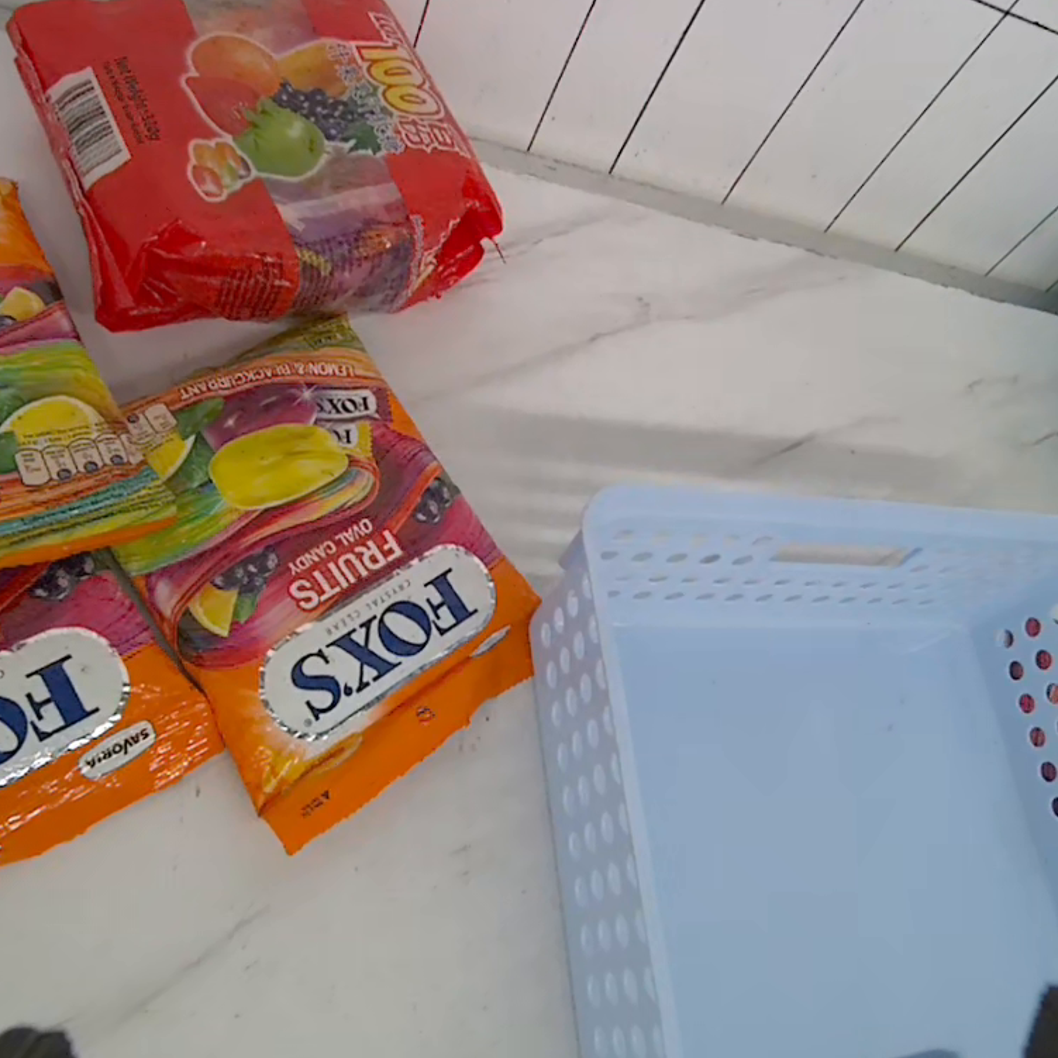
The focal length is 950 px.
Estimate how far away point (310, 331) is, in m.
0.387
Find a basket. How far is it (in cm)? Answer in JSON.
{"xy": [841, 872], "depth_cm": 39.2}
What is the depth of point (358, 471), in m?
0.361
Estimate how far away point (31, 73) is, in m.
0.365
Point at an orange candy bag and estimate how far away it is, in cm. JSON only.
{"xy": [334, 590], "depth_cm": 33.4}
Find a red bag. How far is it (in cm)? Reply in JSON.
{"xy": [278, 179], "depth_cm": 36.3}
